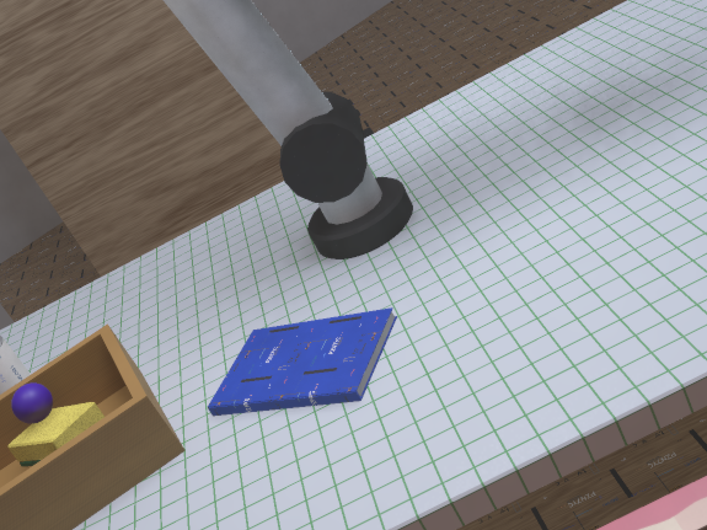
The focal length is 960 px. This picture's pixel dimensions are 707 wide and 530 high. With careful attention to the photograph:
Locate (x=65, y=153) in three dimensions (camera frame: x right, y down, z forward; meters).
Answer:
(-0.829, -0.322, 2.711)

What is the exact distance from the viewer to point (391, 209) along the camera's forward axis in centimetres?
110.2

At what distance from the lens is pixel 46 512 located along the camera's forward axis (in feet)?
2.95

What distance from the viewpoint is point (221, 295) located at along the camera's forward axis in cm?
118.6

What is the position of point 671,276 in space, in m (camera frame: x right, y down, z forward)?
(0.273, 0.009, 0.840)

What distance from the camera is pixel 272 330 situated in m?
1.04

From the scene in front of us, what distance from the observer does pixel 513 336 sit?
86.7 centimetres

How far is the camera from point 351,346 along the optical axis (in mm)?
944

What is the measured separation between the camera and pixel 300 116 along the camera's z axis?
3.447ft

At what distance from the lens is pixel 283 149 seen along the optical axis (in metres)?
1.05

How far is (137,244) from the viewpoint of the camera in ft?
9.42
